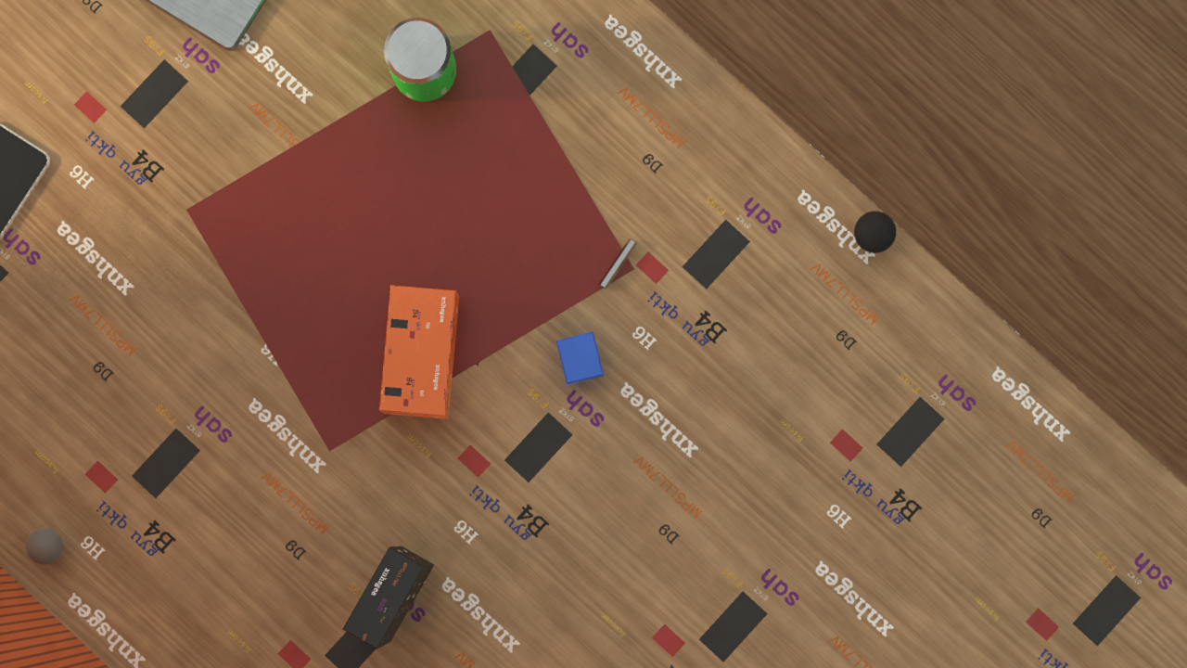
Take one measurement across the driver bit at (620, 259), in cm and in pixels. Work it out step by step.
Actual size ~ 5.7 cm
Edges: (602, 287), (633, 240)
Size in pixels = sqrt((633 - 602)**2 + (287 - 240)**2) = 56 px
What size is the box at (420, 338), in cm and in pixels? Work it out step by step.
Actual size ~ 12.7 cm
Edges: (413, 416), (425, 288)
Size in pixels = sqrt((425 - 413)**2 + (416 - 288)**2) = 129 px
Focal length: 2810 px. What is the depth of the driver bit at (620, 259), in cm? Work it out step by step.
Depth = focal length * actual size / size in pixels = 2810 * 5.7 / 56 = 286.0 cm
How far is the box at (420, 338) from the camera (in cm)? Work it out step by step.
Depth = focal length * actual size / size in pixels = 2810 * 12.7 / 129 = 276.6 cm
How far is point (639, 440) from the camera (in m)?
2.864
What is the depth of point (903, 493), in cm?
286.1
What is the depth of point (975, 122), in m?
3.595
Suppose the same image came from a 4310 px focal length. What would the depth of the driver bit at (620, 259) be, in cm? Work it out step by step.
Depth = focal length * actual size / size in pixels = 4310 * 5.7 / 56 = 438.7 cm
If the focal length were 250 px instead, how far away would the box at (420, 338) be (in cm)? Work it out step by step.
Depth = focal length * actual size / size in pixels = 250 * 12.7 / 129 = 24.6 cm
